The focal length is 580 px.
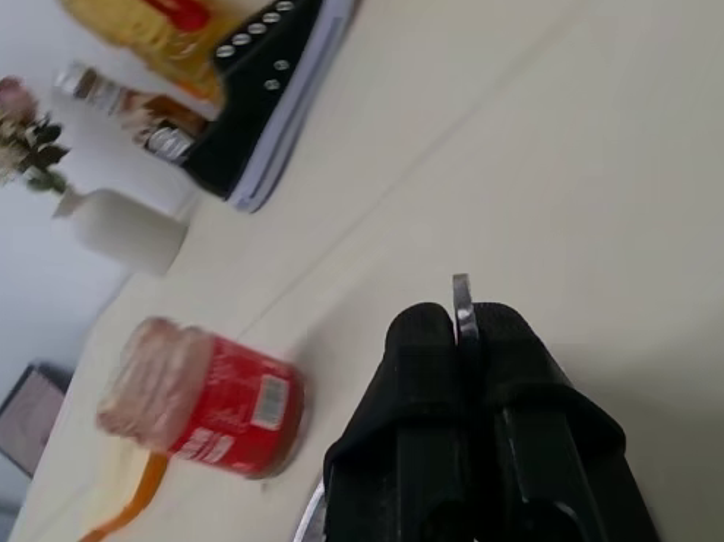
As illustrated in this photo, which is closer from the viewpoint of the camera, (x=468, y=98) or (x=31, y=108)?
(x=468, y=98)

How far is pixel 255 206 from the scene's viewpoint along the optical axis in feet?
1.623

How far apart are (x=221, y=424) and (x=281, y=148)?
0.944ft

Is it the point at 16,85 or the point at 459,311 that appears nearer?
the point at 459,311

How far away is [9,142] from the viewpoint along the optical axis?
62.5 cm

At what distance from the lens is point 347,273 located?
1.025 feet

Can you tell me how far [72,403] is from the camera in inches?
32.38

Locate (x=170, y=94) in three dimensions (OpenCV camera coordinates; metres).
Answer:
(-0.215, -0.199, 0.662)

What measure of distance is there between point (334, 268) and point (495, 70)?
0.441 ft

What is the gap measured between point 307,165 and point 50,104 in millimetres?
438

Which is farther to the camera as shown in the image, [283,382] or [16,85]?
[16,85]

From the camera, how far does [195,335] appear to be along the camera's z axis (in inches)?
10.29

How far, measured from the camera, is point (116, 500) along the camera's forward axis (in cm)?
42.7

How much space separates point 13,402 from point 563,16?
121.5cm

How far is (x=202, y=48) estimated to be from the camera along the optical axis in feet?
1.864

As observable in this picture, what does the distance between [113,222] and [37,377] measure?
1.879ft

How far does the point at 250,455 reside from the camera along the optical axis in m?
0.265

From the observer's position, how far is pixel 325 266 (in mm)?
338

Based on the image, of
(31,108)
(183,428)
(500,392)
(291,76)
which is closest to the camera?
(500,392)

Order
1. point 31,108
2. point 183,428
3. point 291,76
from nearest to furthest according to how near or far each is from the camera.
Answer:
point 183,428 < point 291,76 < point 31,108

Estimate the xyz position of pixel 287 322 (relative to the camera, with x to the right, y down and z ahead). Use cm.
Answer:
(-4.4, 3.0, 34.7)

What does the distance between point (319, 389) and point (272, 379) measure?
2.4cm

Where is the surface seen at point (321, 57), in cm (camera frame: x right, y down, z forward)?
(-3.5, -18.8, 51.2)
